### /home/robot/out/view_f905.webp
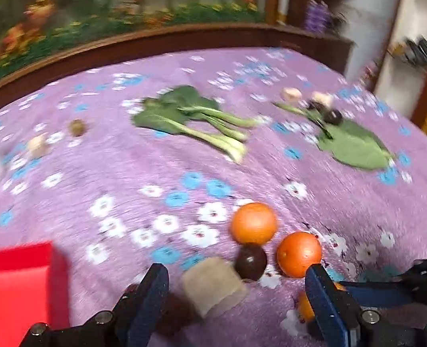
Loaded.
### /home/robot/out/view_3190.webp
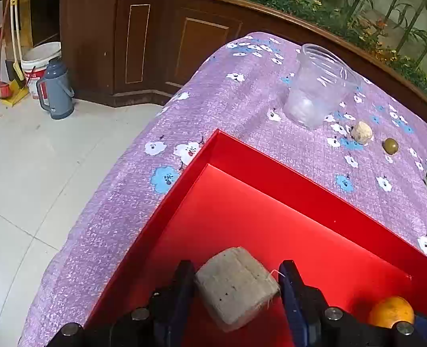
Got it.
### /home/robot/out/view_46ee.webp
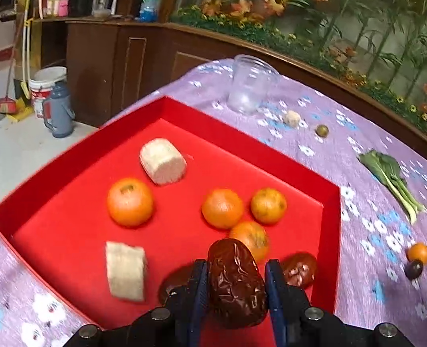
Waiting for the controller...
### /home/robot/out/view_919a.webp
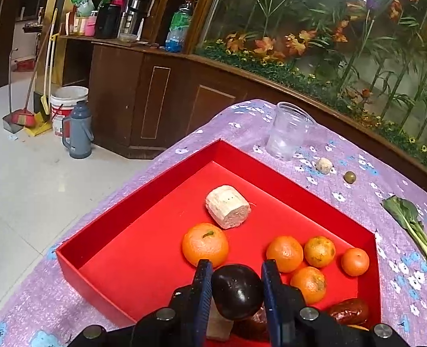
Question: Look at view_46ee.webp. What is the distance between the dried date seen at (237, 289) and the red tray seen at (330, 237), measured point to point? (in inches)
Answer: 5.8 in

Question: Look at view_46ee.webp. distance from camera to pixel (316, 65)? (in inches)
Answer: 46.4 in

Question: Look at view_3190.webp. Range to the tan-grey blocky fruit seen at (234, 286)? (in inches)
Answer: 4.0 in

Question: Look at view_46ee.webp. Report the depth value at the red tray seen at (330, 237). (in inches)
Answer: 8.0 in

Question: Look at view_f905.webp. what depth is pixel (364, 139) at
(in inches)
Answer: 11.9 in

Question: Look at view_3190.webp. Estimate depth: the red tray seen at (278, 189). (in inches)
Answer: 6.9 in

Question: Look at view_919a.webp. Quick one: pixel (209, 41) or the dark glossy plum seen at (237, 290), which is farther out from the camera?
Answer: pixel (209, 41)

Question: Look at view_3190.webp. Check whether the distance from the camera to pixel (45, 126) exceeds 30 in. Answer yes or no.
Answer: yes

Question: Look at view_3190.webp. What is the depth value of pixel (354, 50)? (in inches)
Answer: 36.5 in

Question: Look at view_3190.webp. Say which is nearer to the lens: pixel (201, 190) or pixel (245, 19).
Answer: pixel (201, 190)

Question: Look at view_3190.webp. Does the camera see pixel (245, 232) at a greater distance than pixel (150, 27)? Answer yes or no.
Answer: no

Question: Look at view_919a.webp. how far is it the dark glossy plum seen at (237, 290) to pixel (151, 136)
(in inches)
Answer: 62.0 in

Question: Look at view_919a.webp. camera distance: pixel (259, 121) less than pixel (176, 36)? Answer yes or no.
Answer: yes

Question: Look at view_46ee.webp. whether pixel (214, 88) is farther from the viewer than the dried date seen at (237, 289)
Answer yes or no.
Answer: yes

